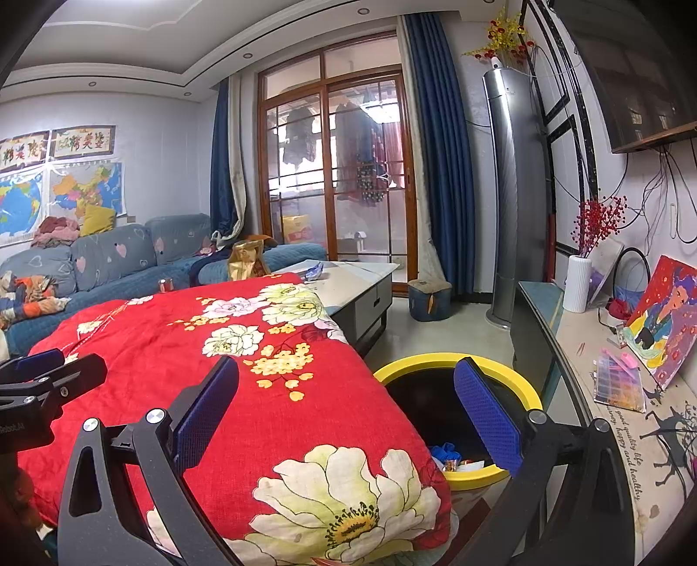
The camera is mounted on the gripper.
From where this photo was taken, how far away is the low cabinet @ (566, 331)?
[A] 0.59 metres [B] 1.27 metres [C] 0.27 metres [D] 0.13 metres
[A] 0.59 metres
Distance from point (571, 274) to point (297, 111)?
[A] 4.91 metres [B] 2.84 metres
[B] 2.84 metres
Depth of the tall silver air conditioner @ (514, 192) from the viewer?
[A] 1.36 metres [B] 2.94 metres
[A] 1.36 metres
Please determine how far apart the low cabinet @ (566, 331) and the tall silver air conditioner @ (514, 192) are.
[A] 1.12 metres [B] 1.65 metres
[A] 1.12 metres
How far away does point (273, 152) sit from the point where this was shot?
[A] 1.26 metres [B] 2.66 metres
[B] 2.66 metres
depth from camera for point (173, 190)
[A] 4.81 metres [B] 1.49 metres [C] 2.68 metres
[C] 2.68 metres
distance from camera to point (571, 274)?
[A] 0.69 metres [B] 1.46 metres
[A] 0.69 metres
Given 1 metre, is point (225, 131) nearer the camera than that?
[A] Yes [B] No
[B] No
